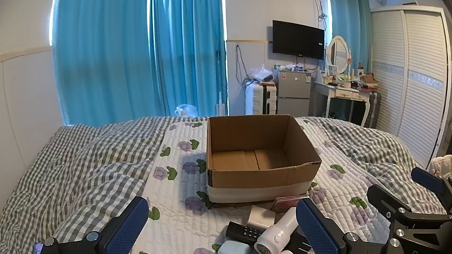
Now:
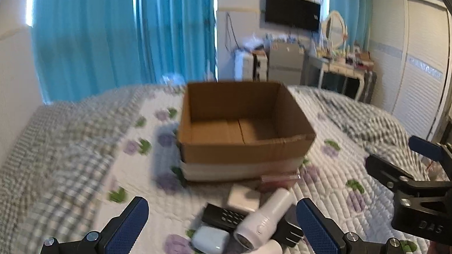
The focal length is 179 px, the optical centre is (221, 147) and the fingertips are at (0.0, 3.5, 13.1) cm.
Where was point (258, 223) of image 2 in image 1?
[275, 234]
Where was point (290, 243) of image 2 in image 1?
[302, 252]
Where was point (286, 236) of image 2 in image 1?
[299, 246]
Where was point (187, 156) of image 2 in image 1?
[213, 181]
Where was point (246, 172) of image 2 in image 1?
[263, 195]
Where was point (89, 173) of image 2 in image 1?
[125, 193]
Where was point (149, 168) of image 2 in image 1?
[177, 192]
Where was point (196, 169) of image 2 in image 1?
[221, 192]
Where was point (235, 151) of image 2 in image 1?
[253, 176]
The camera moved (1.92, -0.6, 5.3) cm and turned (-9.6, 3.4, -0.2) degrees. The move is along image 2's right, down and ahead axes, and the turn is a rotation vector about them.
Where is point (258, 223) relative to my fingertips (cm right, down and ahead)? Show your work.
In image 1: (275, 234)
Lens distortion: too large to triangulate
Depth by eye ≈ 20.5 cm
Right of the camera ≈ 4.5 cm
Down from the camera ≈ 9.4 cm
Offset = (right, down, depth) - fingertips = (4.5, 9.4, 20.5) - (0.0, 3.5, 13.1) = (4.5, 5.9, 7.4) cm
Between the fingers? no
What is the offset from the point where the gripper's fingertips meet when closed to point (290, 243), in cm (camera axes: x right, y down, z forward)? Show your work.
In image 1: (302, 252)
Lens distortion: too large to triangulate
Depth by eye ≈ 21.7 cm
Right of the camera ≈ 9.9 cm
Down from the camera ≈ 13.8 cm
Offset = (right, down, depth) - fingertips = (9.9, 13.8, 21.7) - (0.0, 3.5, 13.1) = (9.9, 10.3, 8.6) cm
Between the fingers? no
